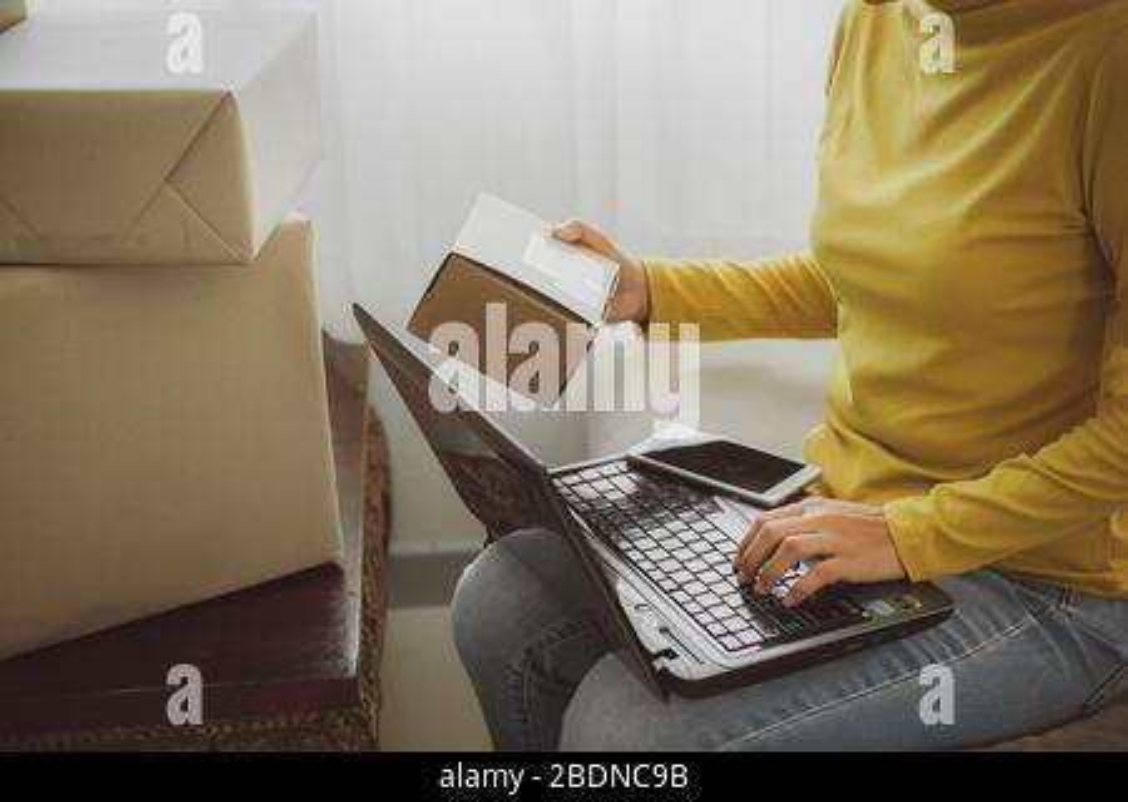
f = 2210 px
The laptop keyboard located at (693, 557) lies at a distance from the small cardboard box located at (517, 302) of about 0.22 metres.
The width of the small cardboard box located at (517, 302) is 0.12 metres.
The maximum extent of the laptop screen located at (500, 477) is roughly 0.33 metres.
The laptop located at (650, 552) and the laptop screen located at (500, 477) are 0.14 metres apart.
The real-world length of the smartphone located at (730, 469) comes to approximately 0.14 metres.
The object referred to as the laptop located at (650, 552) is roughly 0.40 metres long.
